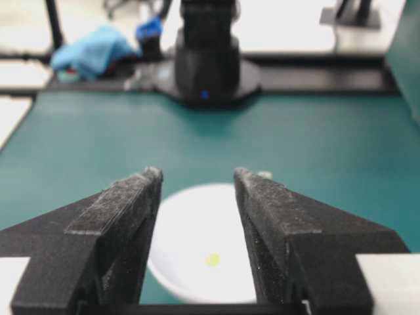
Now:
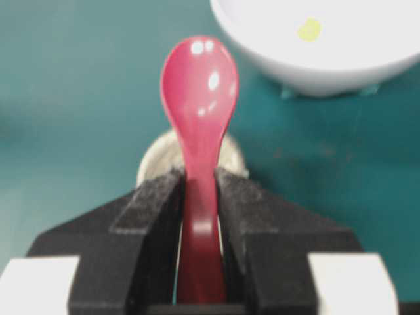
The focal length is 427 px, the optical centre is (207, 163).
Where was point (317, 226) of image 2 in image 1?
on the gripper
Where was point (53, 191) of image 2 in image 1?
out of view
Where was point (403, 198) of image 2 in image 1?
out of view
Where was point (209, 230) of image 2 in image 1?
out of view
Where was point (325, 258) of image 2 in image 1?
on the gripper
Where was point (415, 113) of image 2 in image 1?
out of view
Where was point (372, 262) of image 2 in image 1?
on the gripper
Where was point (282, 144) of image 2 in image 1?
out of view
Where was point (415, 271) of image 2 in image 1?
out of view
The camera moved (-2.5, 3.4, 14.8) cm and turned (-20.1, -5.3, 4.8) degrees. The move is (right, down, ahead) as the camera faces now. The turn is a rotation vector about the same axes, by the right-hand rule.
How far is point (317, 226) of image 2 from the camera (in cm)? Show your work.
In image 1: it moves with the camera, so can't triangulate
Depth ≈ 9.1 cm
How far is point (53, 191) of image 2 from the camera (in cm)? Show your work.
In image 1: out of view, so can't triangulate
Depth ≈ 28.3 cm
